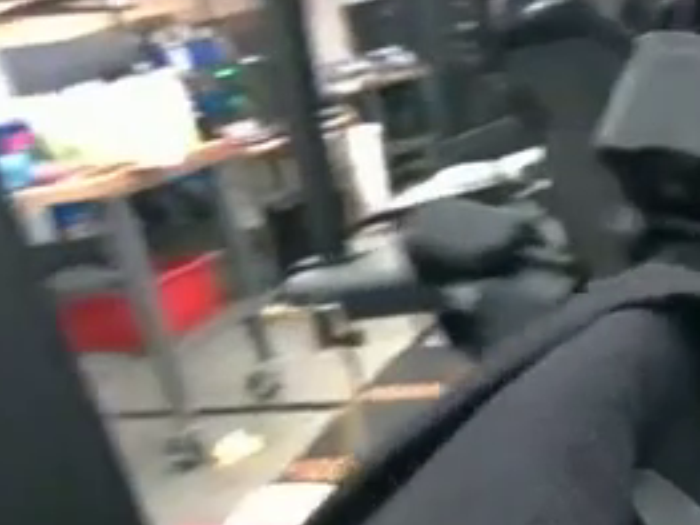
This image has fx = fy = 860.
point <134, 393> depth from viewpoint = 357.3 centimetres
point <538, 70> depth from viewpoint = 53.4 centimetres
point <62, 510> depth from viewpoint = 178.6 centimetres
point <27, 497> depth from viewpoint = 174.3 centimetres
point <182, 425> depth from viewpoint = 312.4 centimetres
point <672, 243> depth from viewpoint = 23.6 centimetres
